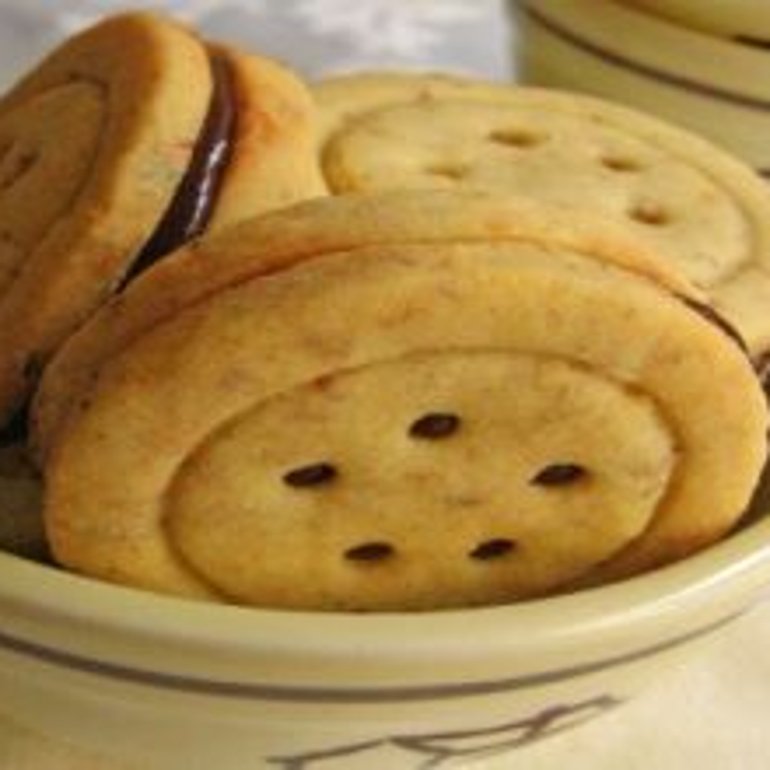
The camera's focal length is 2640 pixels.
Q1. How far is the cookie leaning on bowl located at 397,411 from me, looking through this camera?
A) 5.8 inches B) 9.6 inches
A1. B) 9.6 inches

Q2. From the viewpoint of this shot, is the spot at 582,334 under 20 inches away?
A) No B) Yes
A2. B) Yes

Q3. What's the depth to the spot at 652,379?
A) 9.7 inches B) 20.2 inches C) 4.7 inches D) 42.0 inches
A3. A) 9.7 inches

